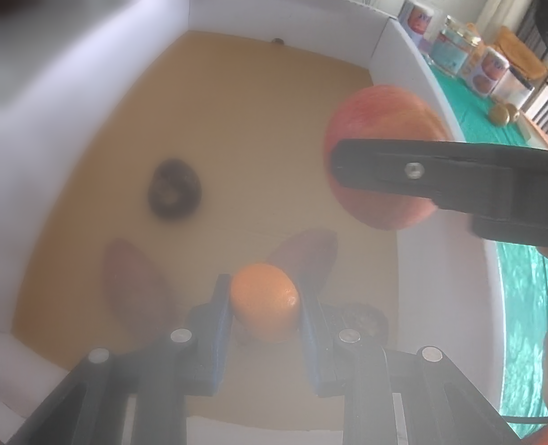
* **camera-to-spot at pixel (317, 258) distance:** 16.2 cm
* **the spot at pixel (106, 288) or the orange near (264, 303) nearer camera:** the orange near (264, 303)
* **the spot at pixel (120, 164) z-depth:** 20.6 cm
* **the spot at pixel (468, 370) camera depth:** 10.5 cm
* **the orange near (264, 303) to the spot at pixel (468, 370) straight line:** 11.9 cm
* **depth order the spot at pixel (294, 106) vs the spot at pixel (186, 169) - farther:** the spot at pixel (294, 106)
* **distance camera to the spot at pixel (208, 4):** 28.9 cm
